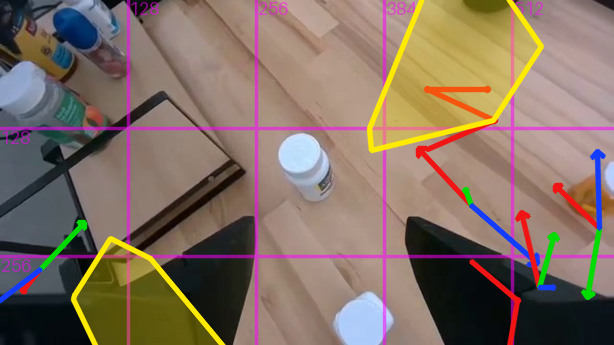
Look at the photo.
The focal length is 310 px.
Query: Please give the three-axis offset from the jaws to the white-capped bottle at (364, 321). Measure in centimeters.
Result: Right: 3.8 cm, down: 14.5 cm, forward: 10.1 cm
